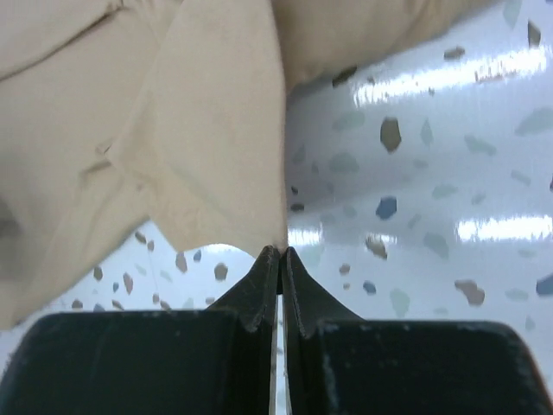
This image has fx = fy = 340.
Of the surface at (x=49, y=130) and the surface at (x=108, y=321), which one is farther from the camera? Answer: The surface at (x=49, y=130).
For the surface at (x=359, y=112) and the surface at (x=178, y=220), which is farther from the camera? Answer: Farther: the surface at (x=178, y=220)
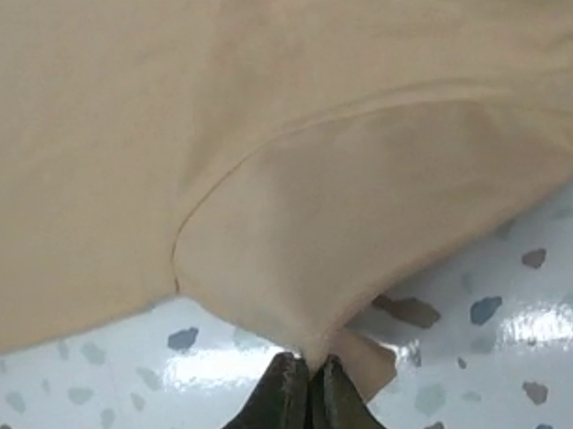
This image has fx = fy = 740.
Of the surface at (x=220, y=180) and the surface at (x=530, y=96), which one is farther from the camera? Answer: The surface at (x=220, y=180).
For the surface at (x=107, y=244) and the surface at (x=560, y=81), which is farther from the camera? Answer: Farther: the surface at (x=107, y=244)
